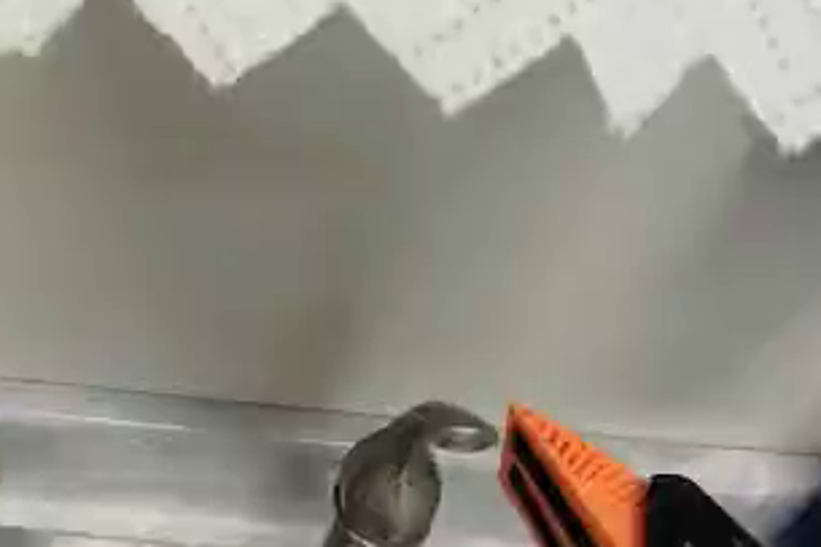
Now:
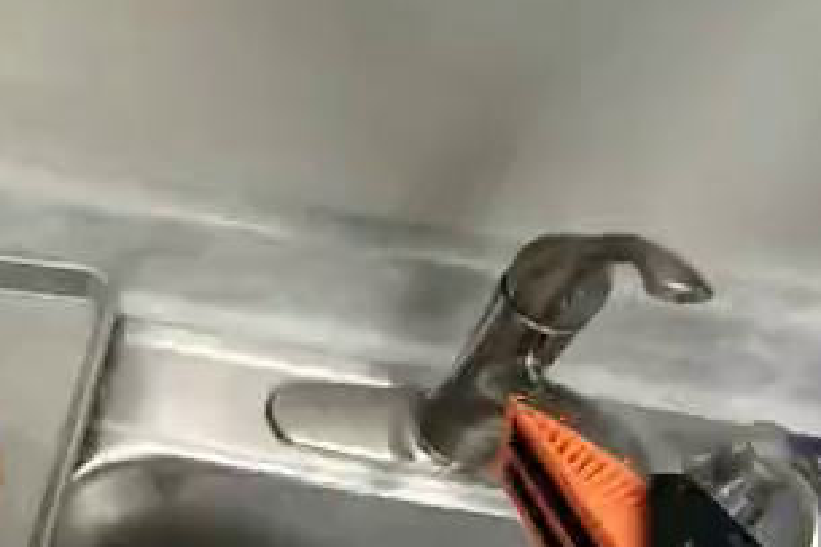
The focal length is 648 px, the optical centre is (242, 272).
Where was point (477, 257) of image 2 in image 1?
[327, 435]
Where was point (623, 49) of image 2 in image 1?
[433, 234]
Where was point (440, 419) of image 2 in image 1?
out of view
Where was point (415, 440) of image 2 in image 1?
out of view
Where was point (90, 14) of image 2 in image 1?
out of view
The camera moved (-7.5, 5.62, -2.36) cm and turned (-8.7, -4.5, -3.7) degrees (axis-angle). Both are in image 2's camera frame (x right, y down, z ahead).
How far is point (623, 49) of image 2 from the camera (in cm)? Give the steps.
In image 1: (433, 234)
Lens distortion: small
Corrected for the turn = (433, 234) rotated by (8.7, 4.5, 3.7) degrees = (500, 146)
Shift in x = 500 − 623 = -123 px
Pixels from centre = 500 − 242 = 258 px
Depth = (focal length × move right − pixels from centre × move ahead) / shift = (648 × (-7.5) − 258 × (-2.36)) / (-123) = (-4860 − (-608.88)) / (-123) = -4251.12 / (-123) = 34.6 cm
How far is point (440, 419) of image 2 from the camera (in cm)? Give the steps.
In image 1: out of view, so can't triangulate
Estimated depth ≈ 42.4 cm
